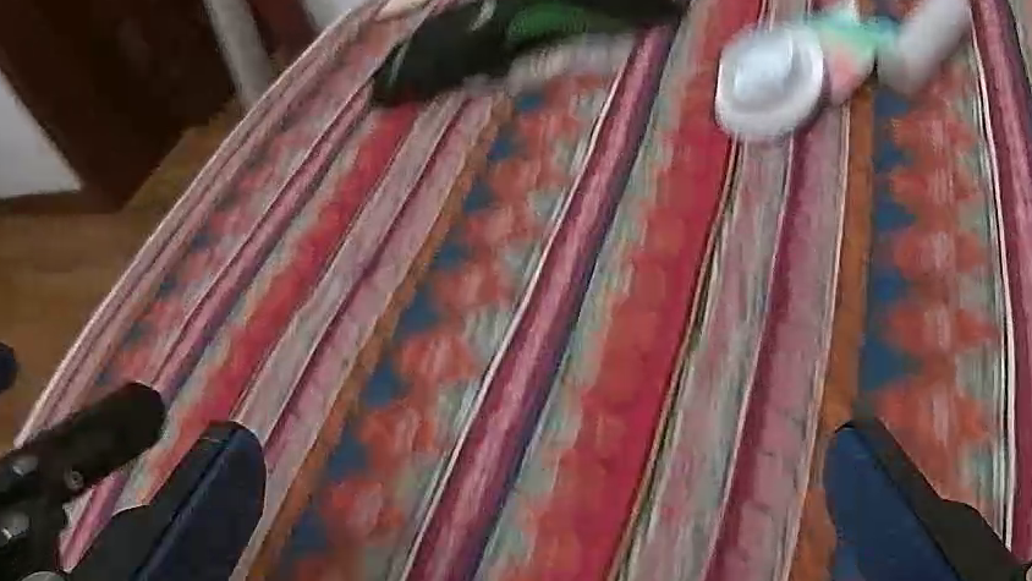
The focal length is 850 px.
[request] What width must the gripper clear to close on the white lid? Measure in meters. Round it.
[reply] 0.06 m.
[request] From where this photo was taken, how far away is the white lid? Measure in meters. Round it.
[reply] 0.41 m.
